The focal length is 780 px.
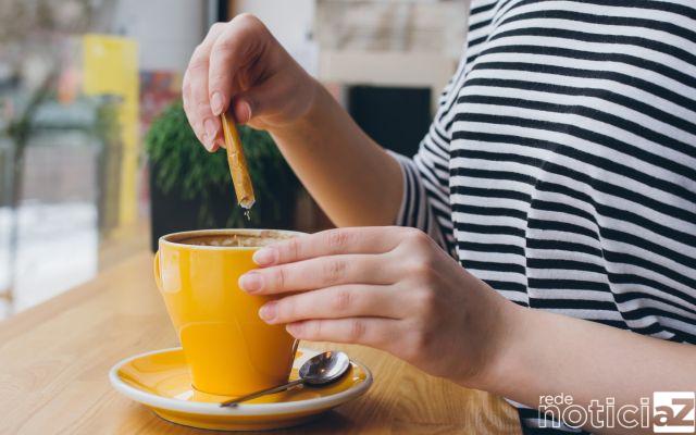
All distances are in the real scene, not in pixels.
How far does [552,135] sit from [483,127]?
109 millimetres

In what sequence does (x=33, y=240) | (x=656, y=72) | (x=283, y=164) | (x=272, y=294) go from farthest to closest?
(x=33, y=240) > (x=283, y=164) > (x=656, y=72) > (x=272, y=294)

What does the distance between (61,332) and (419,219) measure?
49cm

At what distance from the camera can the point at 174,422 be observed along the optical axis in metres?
0.55

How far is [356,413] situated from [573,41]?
0.47 m

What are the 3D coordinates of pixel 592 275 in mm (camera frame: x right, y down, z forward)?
(243, 58, 771)

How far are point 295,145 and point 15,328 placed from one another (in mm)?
370

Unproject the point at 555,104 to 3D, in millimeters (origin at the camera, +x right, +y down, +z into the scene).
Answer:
(213, -116, 798)

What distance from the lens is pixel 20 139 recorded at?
1876mm

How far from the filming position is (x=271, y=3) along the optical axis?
7.87 ft

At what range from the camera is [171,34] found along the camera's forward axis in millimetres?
2314

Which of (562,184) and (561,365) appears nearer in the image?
(561,365)

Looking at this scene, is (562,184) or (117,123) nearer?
(562,184)

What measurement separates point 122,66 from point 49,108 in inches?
9.0

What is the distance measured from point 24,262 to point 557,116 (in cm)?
161

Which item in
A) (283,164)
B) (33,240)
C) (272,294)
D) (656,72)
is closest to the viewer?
(272,294)

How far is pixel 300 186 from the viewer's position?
4.59 ft

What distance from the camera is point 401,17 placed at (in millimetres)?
1991

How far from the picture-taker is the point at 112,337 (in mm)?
777

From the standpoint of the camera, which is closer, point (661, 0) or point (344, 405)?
point (344, 405)

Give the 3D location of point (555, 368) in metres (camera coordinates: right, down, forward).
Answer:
(0.16, 0.11, 0.58)

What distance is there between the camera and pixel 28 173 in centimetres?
194

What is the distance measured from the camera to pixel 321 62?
189 centimetres
